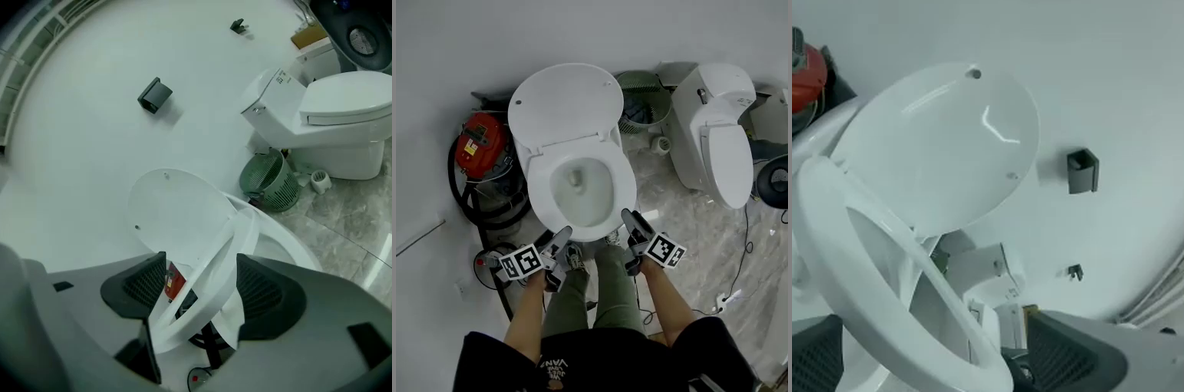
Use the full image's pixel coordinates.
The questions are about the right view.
How much more remote from the camera is the spot at pixel (1116, 193) than the spot at pixel (1086, 107) in m? 0.36 meters.
which one is more distant the spot at pixel (940, 141) or the spot at pixel (1000, 268) The spot at pixel (1000, 268).
How far is the spot at pixel (1005, 112) from where the picture was taken in m? 0.39 meters.
Estimate the camera's range to the spot at pixel (894, 215). (in m) 0.42 meters.
How far are the spot at pixel (966, 305) and the spot at pixel (1000, 268) from each other in m? 0.23 meters.
